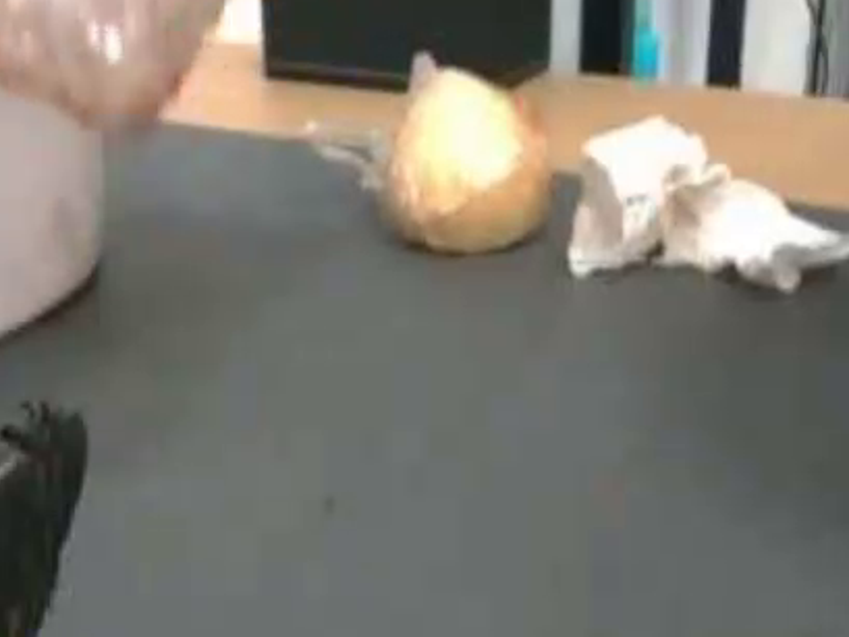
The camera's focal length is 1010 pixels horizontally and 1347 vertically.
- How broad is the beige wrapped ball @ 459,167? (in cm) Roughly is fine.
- ~8 centimeters
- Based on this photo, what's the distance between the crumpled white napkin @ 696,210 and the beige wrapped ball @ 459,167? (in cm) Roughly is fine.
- ~11 centimeters
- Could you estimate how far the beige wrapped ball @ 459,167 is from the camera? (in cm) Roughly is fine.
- ~46 centimeters
